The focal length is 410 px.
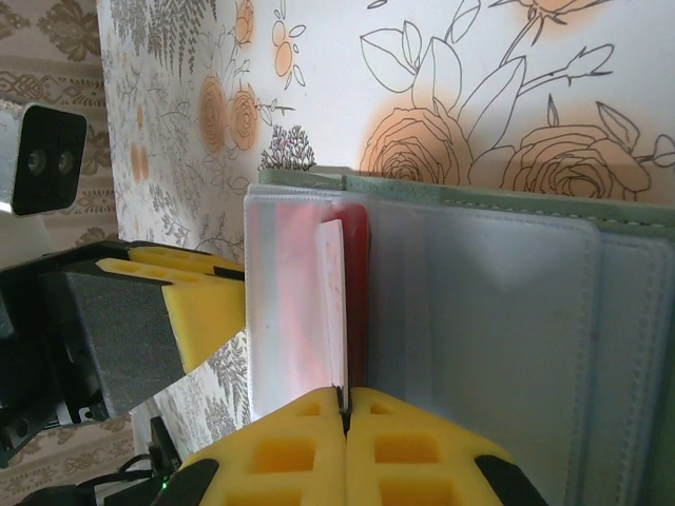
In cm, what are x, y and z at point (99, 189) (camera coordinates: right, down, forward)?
(-33.1, -8.7, 56.2)

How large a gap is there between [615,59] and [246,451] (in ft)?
0.291

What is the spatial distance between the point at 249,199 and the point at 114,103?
1.246 ft

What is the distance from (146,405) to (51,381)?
1.408 feet

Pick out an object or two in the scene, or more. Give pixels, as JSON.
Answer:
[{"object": "edge-on credit card", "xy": [333, 306]}]

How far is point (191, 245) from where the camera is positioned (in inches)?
10.89

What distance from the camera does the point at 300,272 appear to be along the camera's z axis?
135 millimetres

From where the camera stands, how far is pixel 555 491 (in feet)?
0.252

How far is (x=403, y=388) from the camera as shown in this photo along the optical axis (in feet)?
0.352

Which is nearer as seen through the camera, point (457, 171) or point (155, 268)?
point (457, 171)

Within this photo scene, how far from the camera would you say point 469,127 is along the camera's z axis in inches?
3.64

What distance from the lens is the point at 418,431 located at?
7.0cm

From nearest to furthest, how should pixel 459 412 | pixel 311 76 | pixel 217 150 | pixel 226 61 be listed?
pixel 459 412
pixel 311 76
pixel 226 61
pixel 217 150

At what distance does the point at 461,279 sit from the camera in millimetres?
88

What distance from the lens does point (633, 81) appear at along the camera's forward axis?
67 mm

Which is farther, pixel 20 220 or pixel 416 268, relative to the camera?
pixel 20 220

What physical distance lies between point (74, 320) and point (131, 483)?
0.349m

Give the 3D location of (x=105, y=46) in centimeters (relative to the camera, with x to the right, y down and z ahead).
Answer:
(-25.0, -22.0, 43.4)
